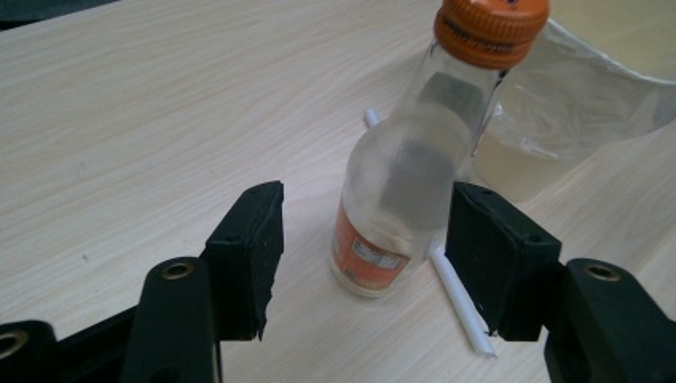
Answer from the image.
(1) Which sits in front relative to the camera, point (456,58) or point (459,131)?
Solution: Point (456,58)
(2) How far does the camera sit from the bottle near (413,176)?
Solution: 13.7 centimeters
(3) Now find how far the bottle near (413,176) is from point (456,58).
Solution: 5.0 centimeters
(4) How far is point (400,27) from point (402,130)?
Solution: 34.5 centimeters
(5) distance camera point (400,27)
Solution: 42.6 centimeters
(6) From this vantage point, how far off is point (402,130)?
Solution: 13.5 centimeters
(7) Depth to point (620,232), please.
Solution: 30.0 centimeters
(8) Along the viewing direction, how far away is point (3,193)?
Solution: 26.9 centimeters
